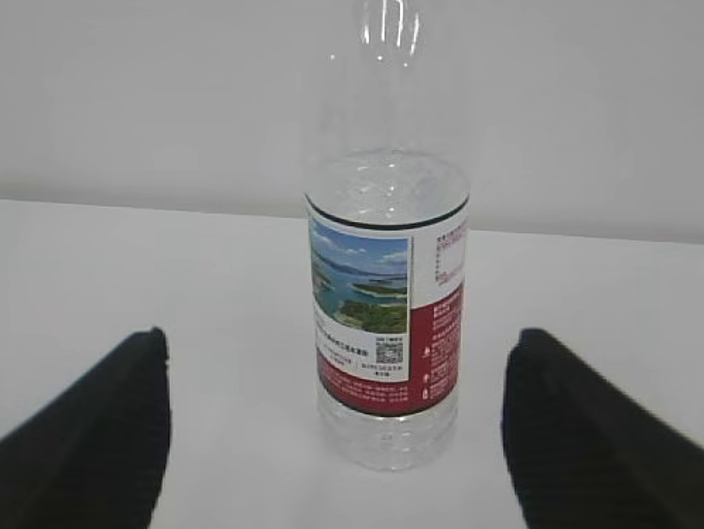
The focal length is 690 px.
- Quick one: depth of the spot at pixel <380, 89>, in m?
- about 0.228m
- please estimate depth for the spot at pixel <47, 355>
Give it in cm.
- about 38.1cm
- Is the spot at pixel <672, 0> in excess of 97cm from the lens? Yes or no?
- no
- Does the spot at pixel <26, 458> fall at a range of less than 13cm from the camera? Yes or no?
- yes
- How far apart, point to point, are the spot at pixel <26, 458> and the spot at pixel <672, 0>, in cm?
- about 42.3cm
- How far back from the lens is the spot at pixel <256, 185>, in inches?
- about 20.0in
